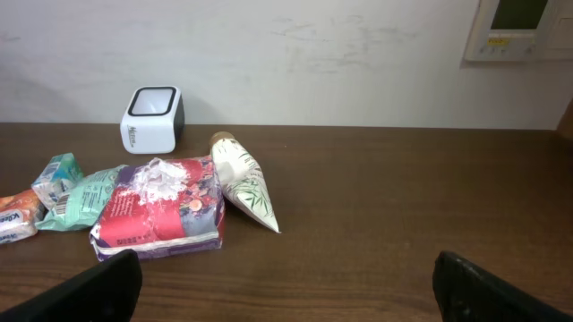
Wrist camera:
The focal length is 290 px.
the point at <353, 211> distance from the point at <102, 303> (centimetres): 33.6
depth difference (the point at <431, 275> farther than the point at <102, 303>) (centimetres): 21.7
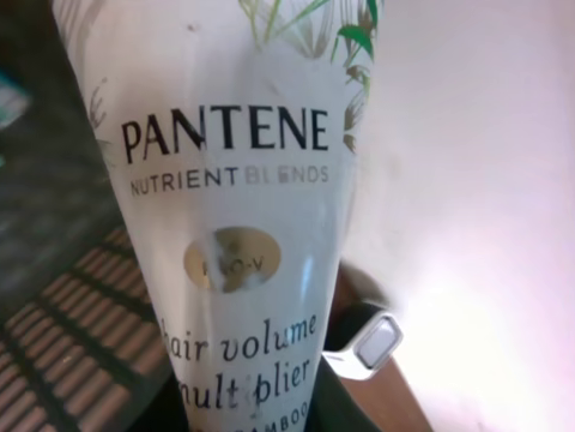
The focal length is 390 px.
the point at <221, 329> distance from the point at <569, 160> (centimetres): 42.7
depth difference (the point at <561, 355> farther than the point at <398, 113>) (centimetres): 10.8
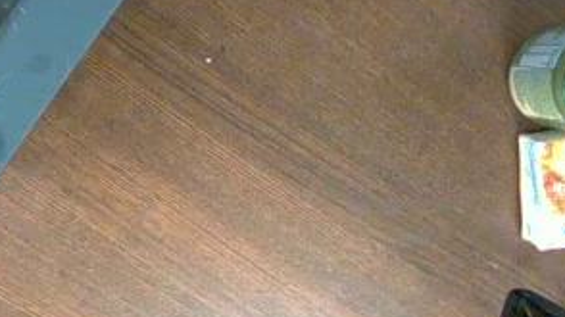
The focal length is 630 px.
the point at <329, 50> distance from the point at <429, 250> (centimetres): 15.6
